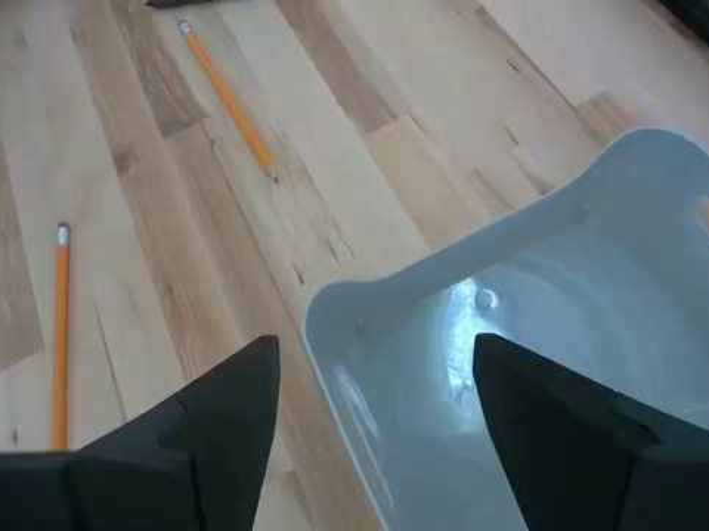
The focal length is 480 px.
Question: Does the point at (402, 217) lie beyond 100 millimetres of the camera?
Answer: yes

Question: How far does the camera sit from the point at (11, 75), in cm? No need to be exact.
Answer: 42 centimetres

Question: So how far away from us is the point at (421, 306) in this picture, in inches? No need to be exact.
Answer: 11 inches

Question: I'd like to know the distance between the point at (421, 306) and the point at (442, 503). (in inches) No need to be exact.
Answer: 4 inches

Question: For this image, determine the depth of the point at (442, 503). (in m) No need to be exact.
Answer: 0.25 metres

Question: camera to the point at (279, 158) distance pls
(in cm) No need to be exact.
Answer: 35 centimetres

